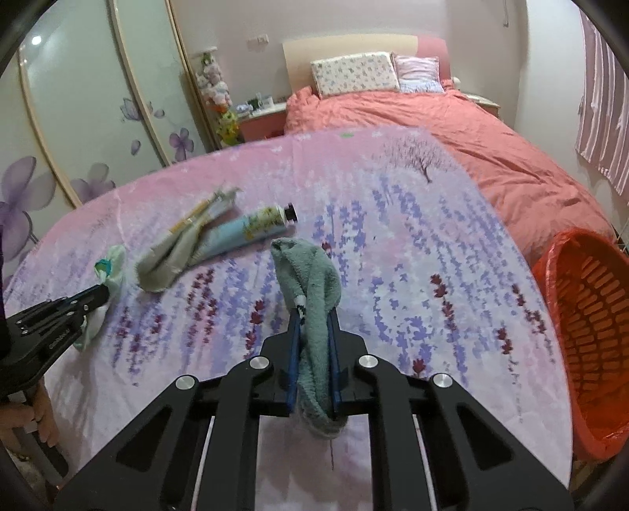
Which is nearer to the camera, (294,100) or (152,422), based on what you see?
(152,422)

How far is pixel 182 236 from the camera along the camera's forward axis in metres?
0.19

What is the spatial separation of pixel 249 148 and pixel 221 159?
0.170ft

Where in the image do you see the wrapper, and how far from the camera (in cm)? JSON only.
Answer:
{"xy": [176, 255], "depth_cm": 18.4}

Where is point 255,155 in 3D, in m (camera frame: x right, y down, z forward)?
(-0.093, -0.156, 0.347)

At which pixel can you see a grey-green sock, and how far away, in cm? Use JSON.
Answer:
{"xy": [311, 283], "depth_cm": 11.3}

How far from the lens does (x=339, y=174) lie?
0.27 m

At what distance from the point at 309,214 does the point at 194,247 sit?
0.363 ft

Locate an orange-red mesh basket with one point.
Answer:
(589, 334)

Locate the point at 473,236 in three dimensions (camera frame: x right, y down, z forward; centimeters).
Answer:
(13.7, -1.7, 17.8)

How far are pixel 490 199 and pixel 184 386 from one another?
0.78 metres

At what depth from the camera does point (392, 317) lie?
14.5 centimetres

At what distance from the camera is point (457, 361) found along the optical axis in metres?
0.12

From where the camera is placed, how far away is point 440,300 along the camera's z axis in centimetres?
14.6

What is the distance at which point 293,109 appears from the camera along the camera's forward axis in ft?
4.74

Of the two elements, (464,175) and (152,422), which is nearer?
(152,422)

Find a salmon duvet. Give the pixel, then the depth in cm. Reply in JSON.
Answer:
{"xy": [490, 145], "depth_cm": 82.7}

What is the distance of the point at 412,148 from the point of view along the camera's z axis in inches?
11.71

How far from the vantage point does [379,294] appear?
157 millimetres

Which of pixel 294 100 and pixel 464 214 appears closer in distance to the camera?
pixel 464 214

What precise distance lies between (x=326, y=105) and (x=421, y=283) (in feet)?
5.32
